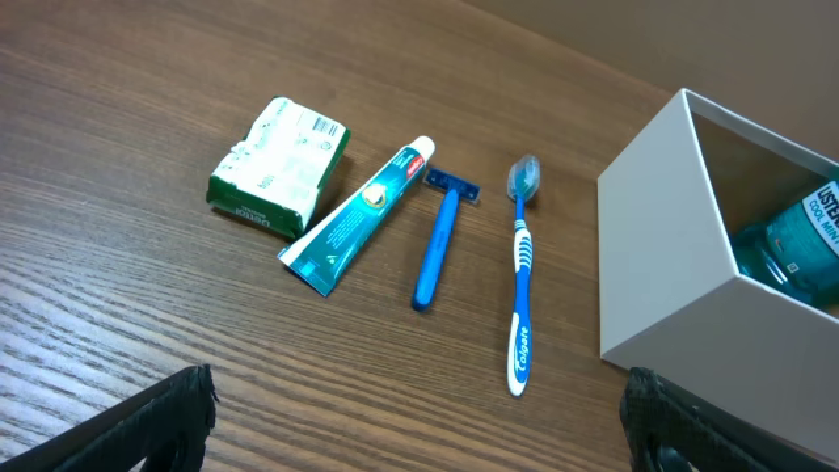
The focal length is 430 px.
Q1. Splitting the photo down the middle, which half would be safe to throw away if the mouthwash bottle @ (784,248) is needed, right or left? Return JSON.
A1. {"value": "left"}

Q2. Of the blue razor @ (459,189) and the mouthwash bottle @ (784,248), how many sit further left in the photo than the mouthwash bottle @ (784,248): none or one? Return JSON.
A2. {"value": "one"}

